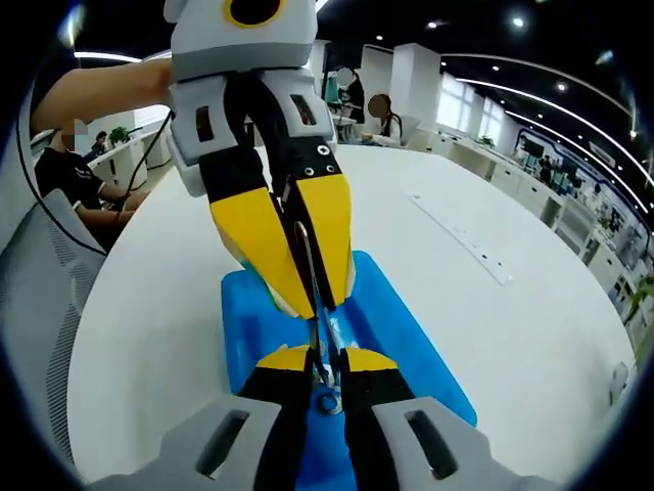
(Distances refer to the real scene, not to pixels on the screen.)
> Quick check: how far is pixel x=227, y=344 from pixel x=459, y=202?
546 mm
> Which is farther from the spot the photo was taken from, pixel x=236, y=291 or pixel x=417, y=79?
pixel x=417, y=79
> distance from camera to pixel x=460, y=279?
244 mm
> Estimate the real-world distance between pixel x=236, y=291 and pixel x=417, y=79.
4564 mm
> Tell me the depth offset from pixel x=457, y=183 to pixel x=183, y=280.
-377 mm
